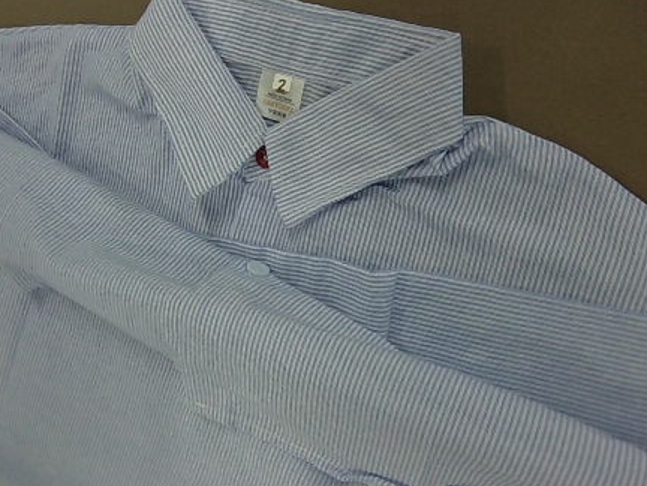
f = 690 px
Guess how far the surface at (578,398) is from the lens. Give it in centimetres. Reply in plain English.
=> From where the picture was taken, the surface at (578,398) is about 31.0 centimetres away.
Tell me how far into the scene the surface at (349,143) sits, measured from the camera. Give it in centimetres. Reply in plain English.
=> Looking through the camera, the surface at (349,143) is about 33.1 centimetres away.
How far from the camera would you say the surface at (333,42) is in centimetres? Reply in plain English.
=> The range from the camera to the surface at (333,42) is 32.9 centimetres.
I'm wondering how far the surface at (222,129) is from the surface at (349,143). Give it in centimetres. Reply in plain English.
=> The Euclidean distance from the surface at (349,143) to the surface at (222,129) measures 7.3 centimetres.
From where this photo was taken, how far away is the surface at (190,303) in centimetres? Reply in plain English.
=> The distance from the camera to the surface at (190,303) is 33.8 centimetres.
